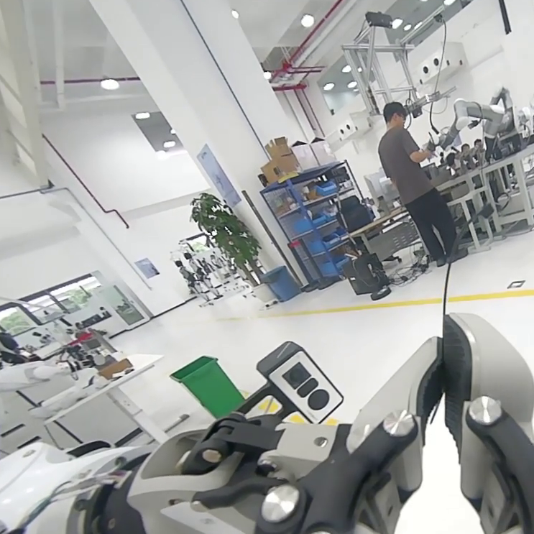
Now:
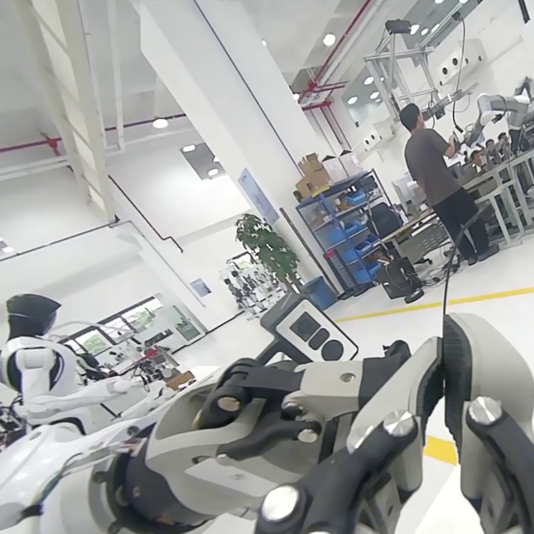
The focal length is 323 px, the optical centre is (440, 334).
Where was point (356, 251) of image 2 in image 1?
[323, 243]
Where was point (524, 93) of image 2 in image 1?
[500, 103]
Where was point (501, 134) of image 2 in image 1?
[476, 140]
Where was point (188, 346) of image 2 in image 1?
[129, 331]
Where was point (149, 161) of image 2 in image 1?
[95, 125]
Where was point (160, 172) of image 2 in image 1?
[106, 137]
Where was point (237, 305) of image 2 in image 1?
[189, 289]
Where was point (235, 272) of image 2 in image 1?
[188, 254]
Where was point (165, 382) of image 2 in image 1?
[97, 370]
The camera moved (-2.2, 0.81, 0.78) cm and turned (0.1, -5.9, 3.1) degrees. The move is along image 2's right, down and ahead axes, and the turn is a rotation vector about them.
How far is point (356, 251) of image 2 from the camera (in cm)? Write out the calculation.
Match in image 1: (323, 243)
Lens distortion: small
Without the rotation = (323, 243) rotated by (-0.1, 5.9, -3.1) degrees = (355, 252)
Parallax in x = 355 − 356 = -1 px, too small to triangulate
Depth by eye ≈ 492.0 cm
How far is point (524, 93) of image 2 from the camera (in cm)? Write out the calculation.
Match in image 1: (500, 103)
Lens distortion: small
Without the rotation = (500, 103) rotated by (-0.1, 5.9, -3.1) degrees = (522, 95)
Parallax in x = 522 − 524 = -2 px, too small to triangulate
Depth by eye ≈ 356.3 cm
